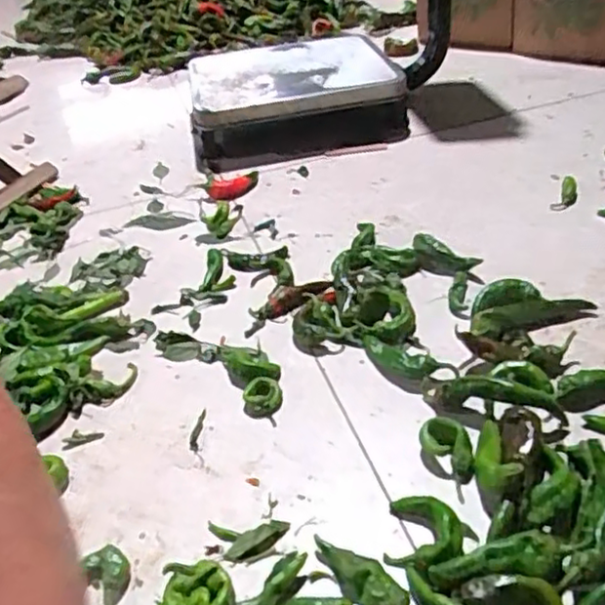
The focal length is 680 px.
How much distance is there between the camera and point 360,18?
61.36 inches

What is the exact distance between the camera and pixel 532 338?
2.118 feet

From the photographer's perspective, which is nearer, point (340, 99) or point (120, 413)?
point (120, 413)

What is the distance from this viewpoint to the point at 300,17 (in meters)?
1.529

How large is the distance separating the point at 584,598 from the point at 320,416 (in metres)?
0.249

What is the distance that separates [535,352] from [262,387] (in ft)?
0.825

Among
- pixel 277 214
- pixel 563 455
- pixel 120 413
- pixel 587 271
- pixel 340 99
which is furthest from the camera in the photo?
pixel 340 99

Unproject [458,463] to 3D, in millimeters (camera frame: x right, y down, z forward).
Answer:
(122, 125, 546)

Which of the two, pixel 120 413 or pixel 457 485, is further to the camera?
pixel 120 413

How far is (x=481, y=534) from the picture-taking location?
508 millimetres

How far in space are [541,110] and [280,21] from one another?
0.694m

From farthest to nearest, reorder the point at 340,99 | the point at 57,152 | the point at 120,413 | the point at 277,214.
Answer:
1. the point at 57,152
2. the point at 340,99
3. the point at 277,214
4. the point at 120,413

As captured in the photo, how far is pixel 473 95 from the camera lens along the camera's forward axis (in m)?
1.165

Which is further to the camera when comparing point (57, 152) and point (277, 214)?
point (57, 152)

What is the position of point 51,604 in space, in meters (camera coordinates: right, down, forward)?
(-0.095, 0.114, 0.265)

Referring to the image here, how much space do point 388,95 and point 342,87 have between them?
0.239ft

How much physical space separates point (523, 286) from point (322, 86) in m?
0.502

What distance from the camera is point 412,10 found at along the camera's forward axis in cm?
161.1

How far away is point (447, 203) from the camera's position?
0.861 meters

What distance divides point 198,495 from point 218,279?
30.3 centimetres

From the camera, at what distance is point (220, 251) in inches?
32.79

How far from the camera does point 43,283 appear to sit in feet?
2.763

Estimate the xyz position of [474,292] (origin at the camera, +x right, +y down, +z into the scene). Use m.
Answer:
(0.185, -0.012, 0.733)
